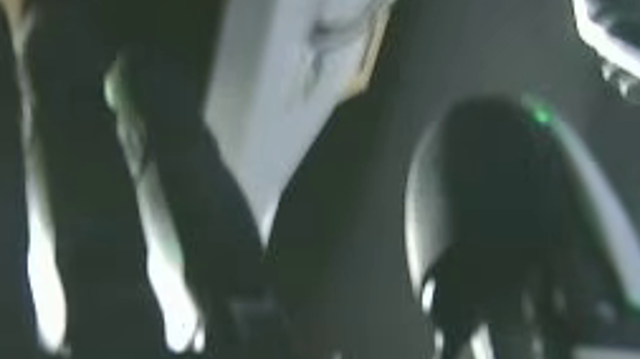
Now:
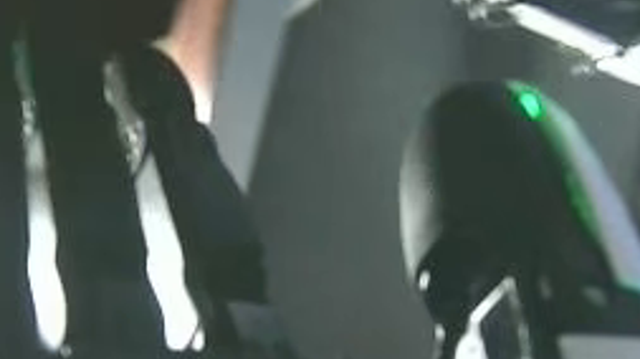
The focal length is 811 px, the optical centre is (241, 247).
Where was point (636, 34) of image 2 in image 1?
out of view
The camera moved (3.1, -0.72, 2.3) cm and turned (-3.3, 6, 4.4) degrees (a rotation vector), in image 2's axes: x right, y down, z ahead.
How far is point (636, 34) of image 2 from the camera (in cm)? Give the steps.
In image 1: out of view, so can't triangulate
Depth: about 44.0 cm
